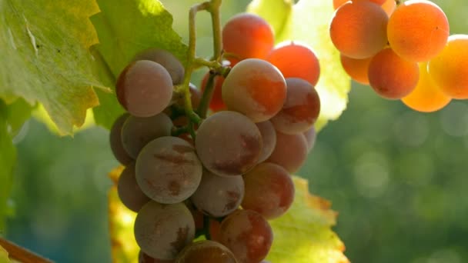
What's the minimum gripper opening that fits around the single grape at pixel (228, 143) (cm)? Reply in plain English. 1.6 cm
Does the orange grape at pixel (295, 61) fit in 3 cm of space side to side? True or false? True.
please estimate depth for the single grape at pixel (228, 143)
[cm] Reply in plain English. Somewhere near 22.9 cm.
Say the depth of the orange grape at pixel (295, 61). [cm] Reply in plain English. Approximately 26.5 cm.
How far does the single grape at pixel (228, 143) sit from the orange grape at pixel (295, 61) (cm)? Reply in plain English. Approximately 4.6 cm.
